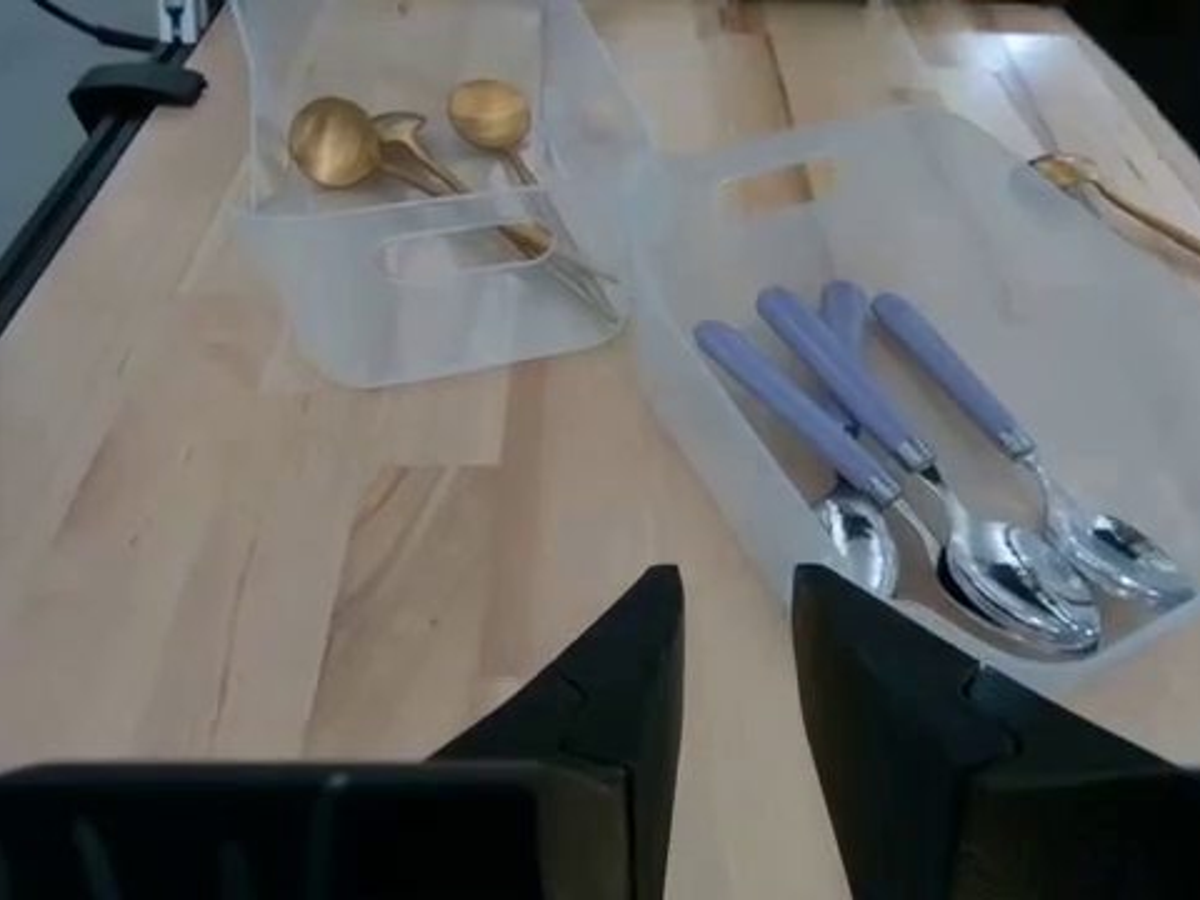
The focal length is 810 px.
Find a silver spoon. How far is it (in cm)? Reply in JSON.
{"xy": [1108, 548], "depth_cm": 26.9}
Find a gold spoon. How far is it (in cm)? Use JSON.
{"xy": [1068, 171], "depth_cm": 44.4}
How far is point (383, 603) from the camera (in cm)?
25.6
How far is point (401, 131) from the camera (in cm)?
39.8
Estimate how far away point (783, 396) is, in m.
0.294
